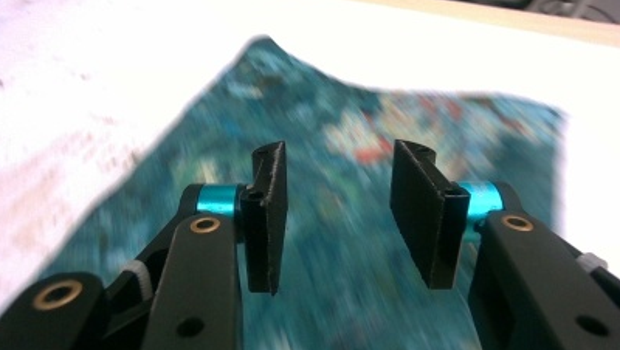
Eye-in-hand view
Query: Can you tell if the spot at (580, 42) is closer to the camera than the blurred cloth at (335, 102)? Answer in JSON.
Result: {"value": false}
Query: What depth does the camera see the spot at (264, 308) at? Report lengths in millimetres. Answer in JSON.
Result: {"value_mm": 155}
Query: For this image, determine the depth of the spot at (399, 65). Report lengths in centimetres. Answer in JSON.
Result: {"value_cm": 28.1}
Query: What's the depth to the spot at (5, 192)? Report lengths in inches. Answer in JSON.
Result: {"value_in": 8.5}
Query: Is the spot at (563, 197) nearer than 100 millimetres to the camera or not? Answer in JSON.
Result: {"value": false}
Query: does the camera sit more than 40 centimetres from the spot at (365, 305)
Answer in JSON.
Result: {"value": false}
